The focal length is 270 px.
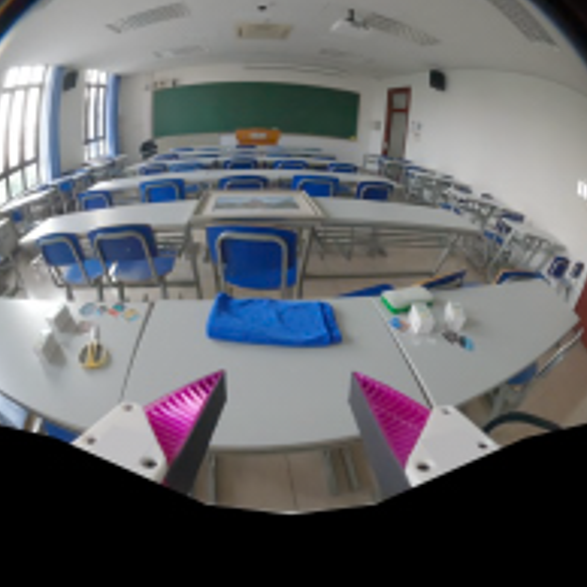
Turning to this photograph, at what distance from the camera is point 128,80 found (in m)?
4.027

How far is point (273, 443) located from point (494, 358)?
60.0 cm

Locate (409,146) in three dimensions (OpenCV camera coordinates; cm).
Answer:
(271.3, -332.6, 498.5)

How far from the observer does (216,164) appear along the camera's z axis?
8.837ft

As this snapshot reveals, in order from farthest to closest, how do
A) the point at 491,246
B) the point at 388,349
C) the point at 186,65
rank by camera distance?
the point at 186,65 > the point at 491,246 > the point at 388,349

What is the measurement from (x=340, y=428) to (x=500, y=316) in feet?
2.307

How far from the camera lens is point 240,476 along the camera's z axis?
36.73 inches

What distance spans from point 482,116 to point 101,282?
5.388 metres

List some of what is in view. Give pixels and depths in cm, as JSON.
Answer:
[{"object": "green board", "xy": [252, 113], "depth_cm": 549.6}, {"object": "grey-white table", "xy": [134, 361], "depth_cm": 48.2}, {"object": "blue towel", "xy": [270, 319], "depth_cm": 62.2}]

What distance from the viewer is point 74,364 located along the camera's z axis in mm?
426

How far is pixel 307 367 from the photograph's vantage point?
528mm

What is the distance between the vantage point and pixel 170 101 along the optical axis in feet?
15.775

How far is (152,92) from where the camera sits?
4.499 m

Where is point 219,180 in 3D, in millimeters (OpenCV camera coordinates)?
(-563, -852, 1821)

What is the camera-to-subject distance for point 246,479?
924 millimetres

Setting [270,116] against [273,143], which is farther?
[270,116]

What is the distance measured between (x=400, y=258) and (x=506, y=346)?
7.448 feet

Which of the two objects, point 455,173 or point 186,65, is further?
point 186,65
